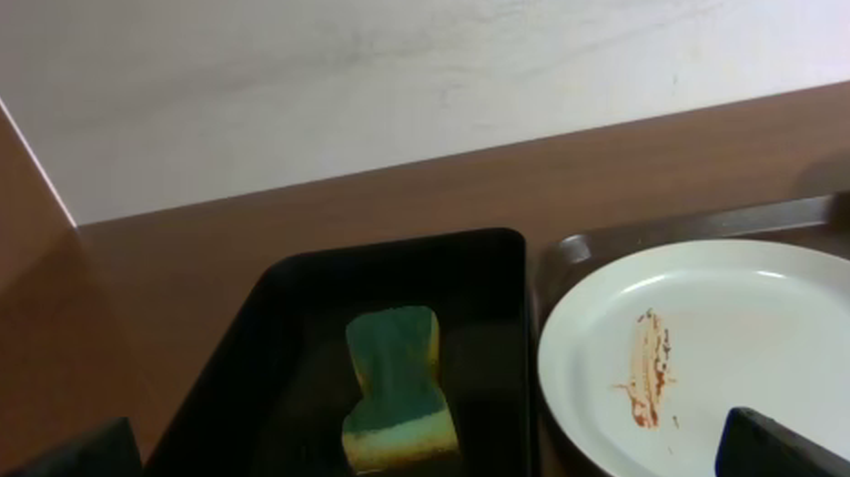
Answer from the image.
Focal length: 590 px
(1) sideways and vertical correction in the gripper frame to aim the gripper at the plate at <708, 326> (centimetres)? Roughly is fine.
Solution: The sideways and vertical offset from the gripper's axis to the plate at <708, 326> is 15 centimeters right and 12 centimeters down.
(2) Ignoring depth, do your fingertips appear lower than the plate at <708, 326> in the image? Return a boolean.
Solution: True.
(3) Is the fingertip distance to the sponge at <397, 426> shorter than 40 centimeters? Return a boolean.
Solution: True
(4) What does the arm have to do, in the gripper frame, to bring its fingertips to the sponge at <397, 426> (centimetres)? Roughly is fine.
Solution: You'd move 2 centimeters left, 14 centimeters down and 15 centimeters forward.
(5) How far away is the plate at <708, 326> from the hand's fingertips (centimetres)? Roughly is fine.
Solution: Distance from the fingertips to the plate at <708, 326>: 28 centimeters.
